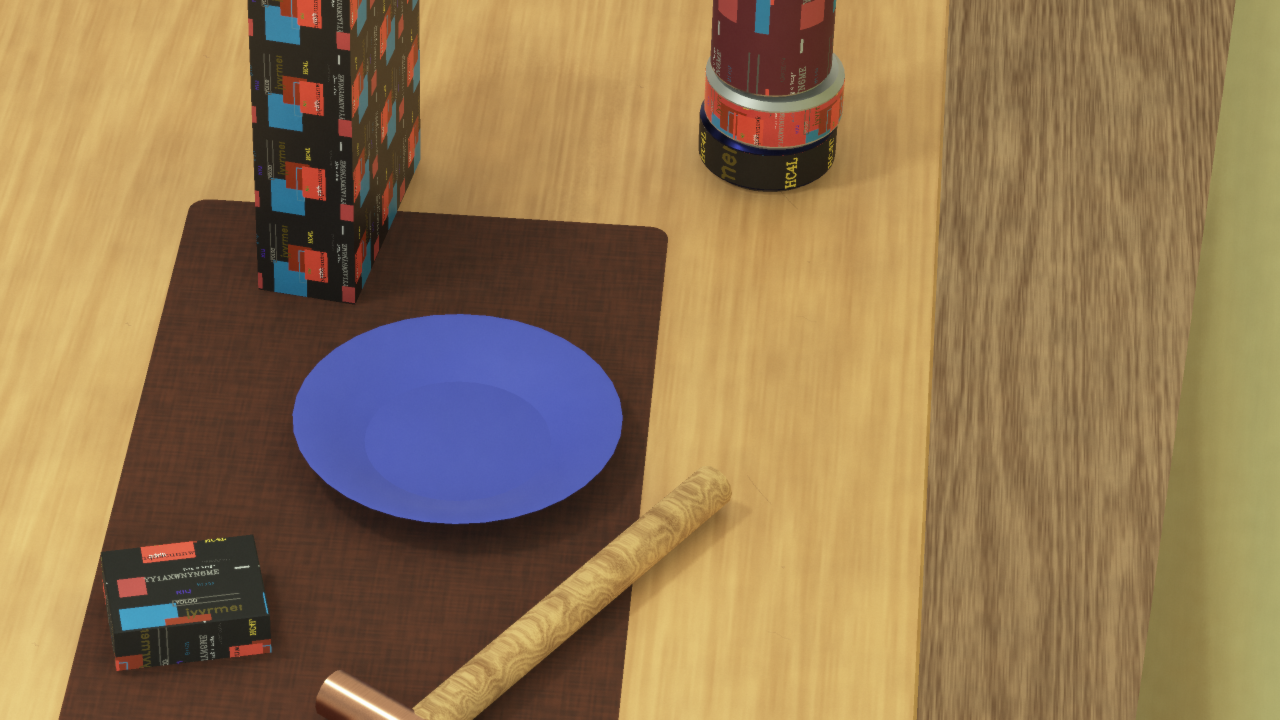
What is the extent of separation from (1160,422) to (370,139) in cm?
160.9

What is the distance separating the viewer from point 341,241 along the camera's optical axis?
2433 mm

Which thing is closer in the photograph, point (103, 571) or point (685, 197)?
point (103, 571)

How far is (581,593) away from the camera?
2232mm

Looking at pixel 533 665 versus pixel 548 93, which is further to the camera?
pixel 548 93

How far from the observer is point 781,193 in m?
2.56

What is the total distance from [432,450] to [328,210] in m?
0.17

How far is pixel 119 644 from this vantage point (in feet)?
7.21

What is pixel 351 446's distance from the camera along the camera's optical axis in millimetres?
2348

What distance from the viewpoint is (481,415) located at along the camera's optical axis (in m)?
2.38

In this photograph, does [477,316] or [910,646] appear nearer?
[910,646]

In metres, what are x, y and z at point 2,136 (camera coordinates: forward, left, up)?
(2.584, 0.395, 0.138)

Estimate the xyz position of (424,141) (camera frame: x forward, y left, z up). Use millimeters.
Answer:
(2592, 134, 136)

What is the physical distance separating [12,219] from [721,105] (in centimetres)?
43.4

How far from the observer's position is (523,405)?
2.39 metres

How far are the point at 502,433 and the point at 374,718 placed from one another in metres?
0.26

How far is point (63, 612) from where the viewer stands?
2.25 meters
